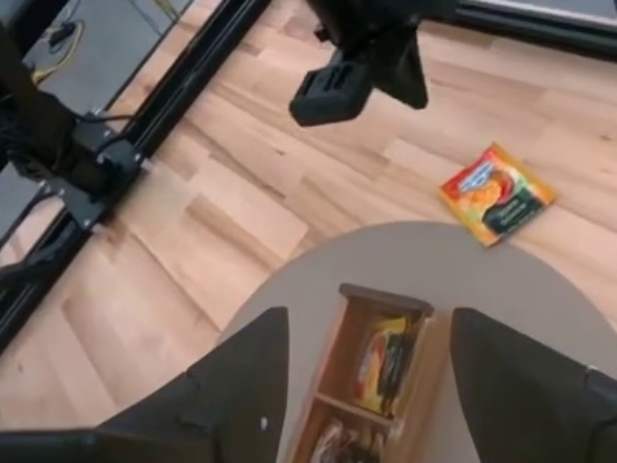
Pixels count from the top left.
The true width of the orange-yellow tea sachet is 6 cm.
As far as I can tell, the orange-yellow tea sachet is 40 cm from the camera.
